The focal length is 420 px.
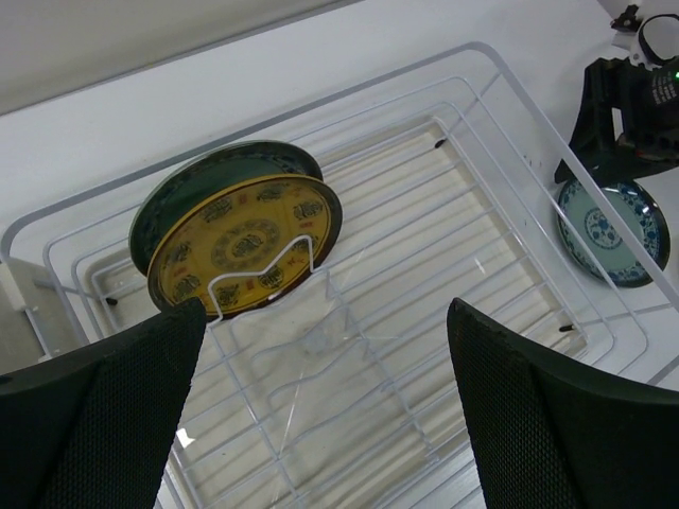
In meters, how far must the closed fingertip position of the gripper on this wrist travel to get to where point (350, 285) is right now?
0.257

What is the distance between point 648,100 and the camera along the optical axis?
385 mm

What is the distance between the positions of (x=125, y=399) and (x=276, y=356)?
0.285 meters

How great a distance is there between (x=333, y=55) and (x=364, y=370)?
0.372 metres

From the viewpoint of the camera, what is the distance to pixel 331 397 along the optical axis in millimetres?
371

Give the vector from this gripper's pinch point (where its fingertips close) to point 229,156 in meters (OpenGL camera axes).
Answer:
(-0.062, 0.080, -0.109)

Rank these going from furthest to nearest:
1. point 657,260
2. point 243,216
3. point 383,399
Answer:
point 657,260
point 383,399
point 243,216

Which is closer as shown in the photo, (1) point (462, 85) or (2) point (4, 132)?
(2) point (4, 132)

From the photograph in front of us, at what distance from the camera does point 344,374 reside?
37.9 cm

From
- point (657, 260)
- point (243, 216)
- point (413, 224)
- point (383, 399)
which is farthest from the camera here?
point (657, 260)

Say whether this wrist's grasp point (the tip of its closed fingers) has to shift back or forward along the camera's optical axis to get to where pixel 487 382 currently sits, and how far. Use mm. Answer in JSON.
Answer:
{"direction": "back", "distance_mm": 45}

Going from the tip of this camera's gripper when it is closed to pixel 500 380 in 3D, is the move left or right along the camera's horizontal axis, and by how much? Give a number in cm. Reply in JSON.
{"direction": "right", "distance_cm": 4.3}

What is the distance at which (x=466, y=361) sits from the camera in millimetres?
122

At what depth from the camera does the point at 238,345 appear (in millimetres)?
369

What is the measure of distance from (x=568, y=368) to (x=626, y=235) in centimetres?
30.6

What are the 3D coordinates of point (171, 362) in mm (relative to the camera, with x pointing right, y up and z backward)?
(-48, -29, -118)

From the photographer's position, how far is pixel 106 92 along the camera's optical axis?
434mm

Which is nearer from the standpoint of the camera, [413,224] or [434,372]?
[434,372]

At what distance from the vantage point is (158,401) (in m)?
0.110

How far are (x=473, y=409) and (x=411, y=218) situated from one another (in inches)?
13.23

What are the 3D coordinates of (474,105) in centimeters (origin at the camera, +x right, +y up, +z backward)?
(17.1, 19.3, -52.3)

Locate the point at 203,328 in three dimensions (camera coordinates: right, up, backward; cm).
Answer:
(-4.9, -2.5, -15.0)

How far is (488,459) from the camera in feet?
0.342

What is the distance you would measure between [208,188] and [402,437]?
270 millimetres

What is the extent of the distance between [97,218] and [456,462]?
1.339 ft

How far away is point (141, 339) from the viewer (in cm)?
10.2
